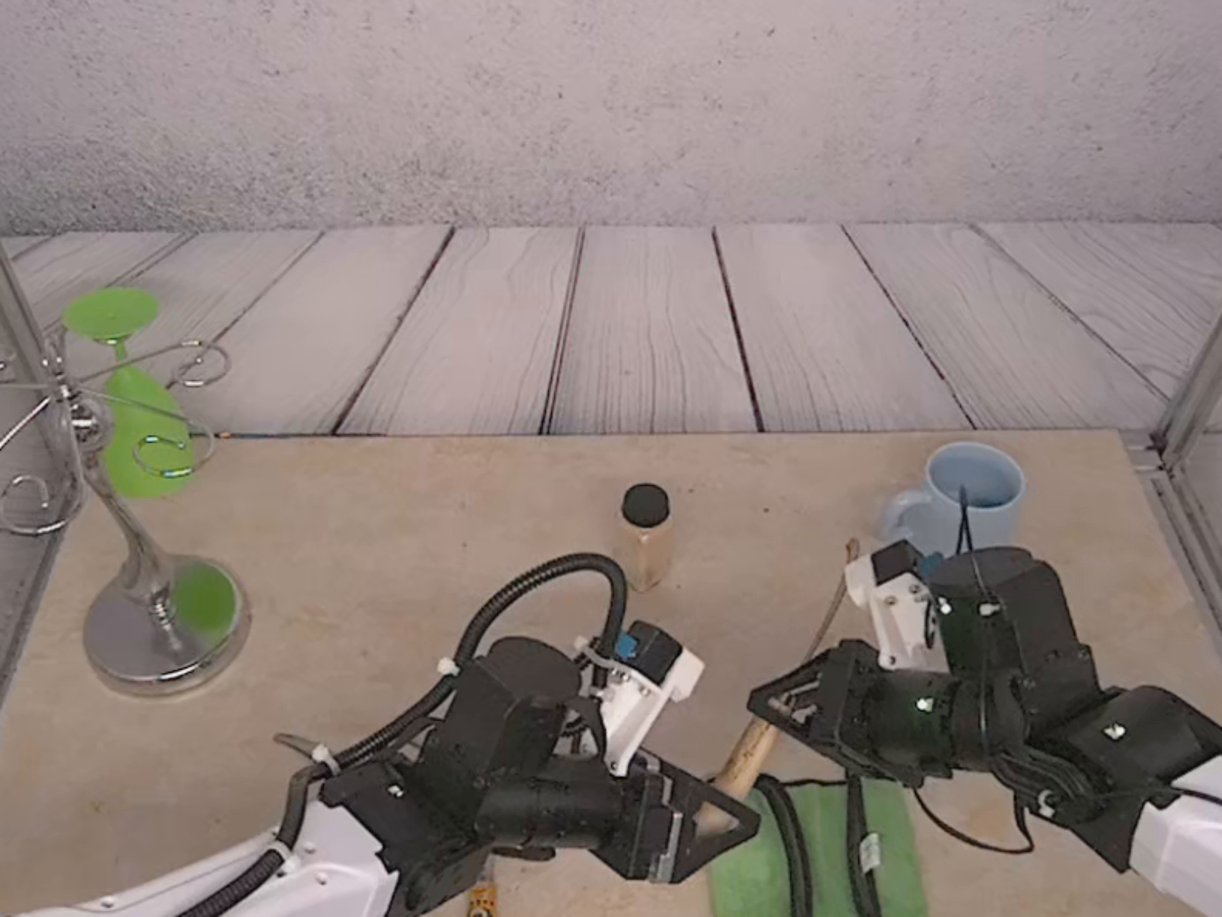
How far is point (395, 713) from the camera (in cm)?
66.1
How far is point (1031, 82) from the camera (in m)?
0.973
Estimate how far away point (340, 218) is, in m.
1.076
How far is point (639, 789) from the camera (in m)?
0.686
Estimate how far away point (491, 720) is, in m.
0.620
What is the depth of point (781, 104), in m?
0.993
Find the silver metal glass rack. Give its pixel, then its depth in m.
(158, 622), 1.070 m
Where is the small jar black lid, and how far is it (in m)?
(645, 504), 1.055 m
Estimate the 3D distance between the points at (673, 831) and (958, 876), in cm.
35.9
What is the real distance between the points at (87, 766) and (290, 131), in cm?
57.4
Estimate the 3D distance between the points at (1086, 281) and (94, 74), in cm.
92.5
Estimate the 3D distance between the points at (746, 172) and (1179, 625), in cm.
58.5
